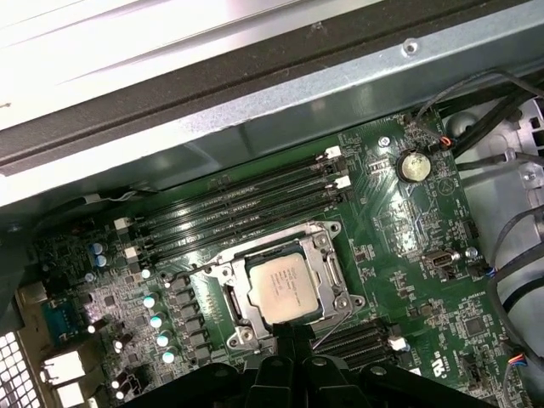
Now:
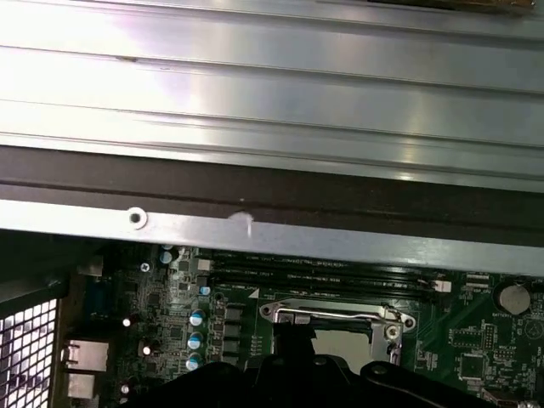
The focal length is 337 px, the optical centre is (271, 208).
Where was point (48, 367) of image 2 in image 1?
[30, 390]
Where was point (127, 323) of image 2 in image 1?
[92, 329]
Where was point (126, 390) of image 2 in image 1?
[116, 385]
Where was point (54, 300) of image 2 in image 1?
[11, 333]
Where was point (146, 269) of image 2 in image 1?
[91, 278]
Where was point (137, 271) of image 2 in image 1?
[85, 284]
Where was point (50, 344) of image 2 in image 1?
[24, 371]
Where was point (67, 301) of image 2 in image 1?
[27, 331]
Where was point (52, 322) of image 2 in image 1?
[17, 352]
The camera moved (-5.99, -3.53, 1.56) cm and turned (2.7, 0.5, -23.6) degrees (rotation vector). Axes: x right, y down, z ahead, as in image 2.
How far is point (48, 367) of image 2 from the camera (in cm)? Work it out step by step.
Same point in image 1: (30, 390)
Lens distortion: small
Without the rotation = (30, 390) rotated by (-2.7, -0.5, 23.6) degrees = (-37, 295)
Shift in x = -37 - 48 = -85 px
Pixels from centre = -37 - 271 = -308 px
Depth = (focal length * move right - pixels from centre * move ahead) / shift = (337 * (-5.99) - (-308) * 1.56) / (-85) = (-2018.63 - (-480.48)) / (-85) = -1538.15 / (-85) = 18.1 cm
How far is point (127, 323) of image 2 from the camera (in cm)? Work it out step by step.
Same point in image 1: (92, 329)
Lens distortion: small
Without the rotation = (92, 329) rotated by (-2.7, -0.5, 23.6) degrees = (49, 263)
Shift in x = 49 - 127 = -78 px
Pixels from centre = 49 - 271 = -222 px
Depth = (focal length * move right - pixels from centre * move ahead) / shift = (337 * (-5.99) - (-222) * 1.56) / (-78) = (-2018.63 - (-346.32)) / (-78) = -1672.31 / (-78) = 21.4 cm
